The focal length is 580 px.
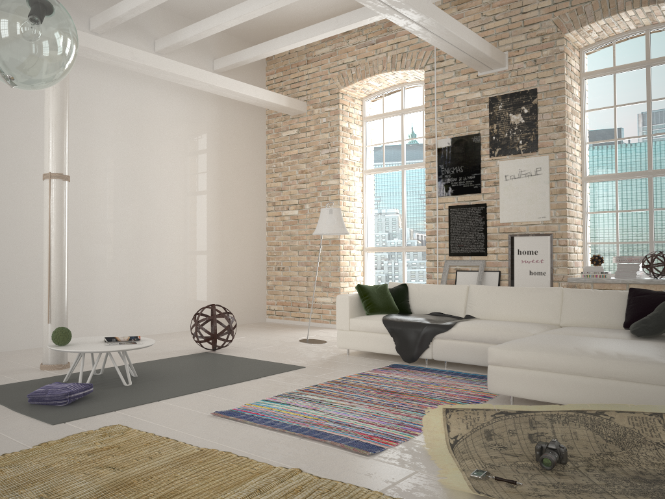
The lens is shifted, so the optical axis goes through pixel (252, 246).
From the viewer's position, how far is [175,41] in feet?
26.5

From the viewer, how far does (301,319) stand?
9.52 m

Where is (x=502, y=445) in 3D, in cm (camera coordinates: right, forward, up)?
(138, 319, -110)

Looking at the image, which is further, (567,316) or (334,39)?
(334,39)

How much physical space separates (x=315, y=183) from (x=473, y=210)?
105 inches

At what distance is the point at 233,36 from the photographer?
9.60 meters

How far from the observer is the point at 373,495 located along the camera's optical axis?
2.58 meters

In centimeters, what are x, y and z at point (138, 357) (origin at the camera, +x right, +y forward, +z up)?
(-125, 632, -121)

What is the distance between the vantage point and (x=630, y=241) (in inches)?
274

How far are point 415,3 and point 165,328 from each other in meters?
5.38

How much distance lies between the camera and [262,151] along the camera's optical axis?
10060mm

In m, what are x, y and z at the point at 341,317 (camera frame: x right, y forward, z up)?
(0.99, 6.44, -0.79)

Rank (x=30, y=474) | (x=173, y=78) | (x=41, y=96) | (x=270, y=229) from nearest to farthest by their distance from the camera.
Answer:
(x=30, y=474)
(x=41, y=96)
(x=173, y=78)
(x=270, y=229)

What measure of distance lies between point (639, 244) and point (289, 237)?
490 centimetres

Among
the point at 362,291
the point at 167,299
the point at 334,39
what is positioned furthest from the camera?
the point at 334,39

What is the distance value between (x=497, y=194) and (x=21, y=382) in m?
5.93

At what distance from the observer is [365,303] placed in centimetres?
643

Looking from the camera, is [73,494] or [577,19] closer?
[73,494]

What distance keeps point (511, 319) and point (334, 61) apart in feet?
16.7

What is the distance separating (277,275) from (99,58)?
4639 millimetres

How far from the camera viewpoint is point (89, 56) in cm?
691

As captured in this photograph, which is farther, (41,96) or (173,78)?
(173,78)

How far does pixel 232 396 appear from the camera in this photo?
4.51m
